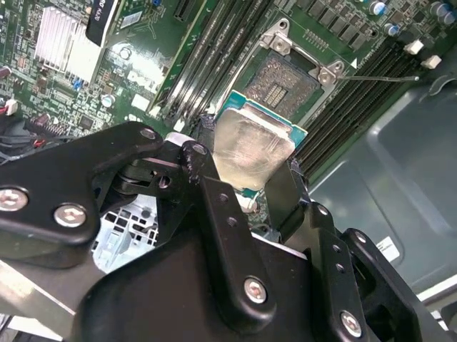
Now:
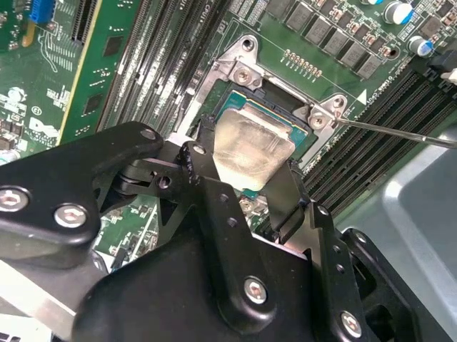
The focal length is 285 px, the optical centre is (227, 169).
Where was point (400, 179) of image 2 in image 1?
[379, 124]
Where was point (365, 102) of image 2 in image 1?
[356, 67]
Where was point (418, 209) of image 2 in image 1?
[389, 140]
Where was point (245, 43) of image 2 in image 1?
[281, 24]
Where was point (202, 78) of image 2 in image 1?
[251, 47]
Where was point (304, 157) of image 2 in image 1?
[313, 106]
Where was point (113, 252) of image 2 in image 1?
hidden
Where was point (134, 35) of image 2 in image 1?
[212, 16]
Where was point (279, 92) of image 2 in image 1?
[300, 58]
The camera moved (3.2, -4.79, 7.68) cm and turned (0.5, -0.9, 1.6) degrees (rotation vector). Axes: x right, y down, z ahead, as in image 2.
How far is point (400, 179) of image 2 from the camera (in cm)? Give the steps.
Same point in image 1: (379, 124)
Lens distortion: small
With the camera's turn undone = (379, 124) rotated by (-0.5, 0.9, -1.6) degrees = (383, 122)
Shift in y = 122 − 179 = -57 px
Pixels from centre = 122 − 169 = -47 px
Depth = (focal length × move down − pixels from centre × move ahead) / shift = (285 × (-4.79) − (-47) × 7.68) / (-57) = (-1365.15 − (-360.96)) / (-57) = -1004.19 / (-57) = 17.6 cm
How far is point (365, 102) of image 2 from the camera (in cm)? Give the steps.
Same point in image 1: (356, 67)
Lens distortion: small
With the camera's turn undone = (356, 67) rotated by (-0.5, 0.9, -1.6) degrees = (358, 65)
Shift in y = 65 − 102 = -37 px
Pixels from centre = 65 − 169 = -104 px
Depth = (focal length × move down − pixels from centre × move ahead) / shift = (285 × (-4.79) − (-104) × 7.68) / (-37) = (-1365.15 − (-798.72)) / (-37) = -566.43 / (-37) = 15.3 cm
